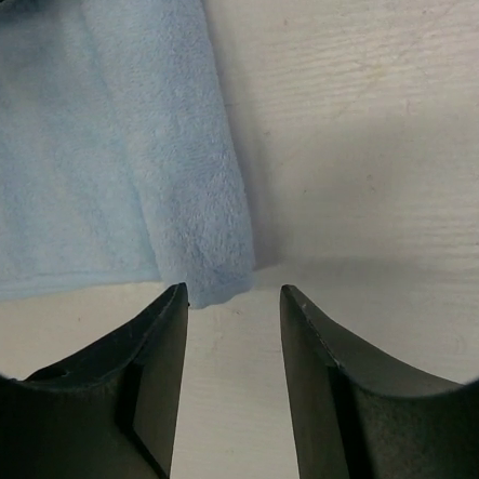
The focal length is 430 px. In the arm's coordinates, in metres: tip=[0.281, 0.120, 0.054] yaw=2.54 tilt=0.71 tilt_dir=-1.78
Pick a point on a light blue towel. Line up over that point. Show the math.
Light blue towel: pixel (58, 156)
Where the gripper would land: (256, 270)
Gap right in the picture ≈ -0.093 m
Gap up in the picture ≈ 0.045 m
Picture right, in the arm's axes = (cos(yaw), sin(yaw)) = (cos(2.54), sin(2.54)) = (-0.824, 0.566)
Picture up, in the arm's axes = (-sin(yaw), cos(yaw)) = (-0.566, -0.824)
Move = gap right · picture right + gap up · picture up = -0.093 · (-0.824, 0.566) + 0.045 · (-0.566, -0.824) = (0.051, -0.090) m
Goal = tip + move = (0.281, 0.120) + (0.051, -0.090) = (0.332, 0.030) m
Length of the move = √(0.051² + (-0.090)²) = 0.103 m
Lined up before moving (within 0.02 m)? 0.103 ≥ 0.02, so no
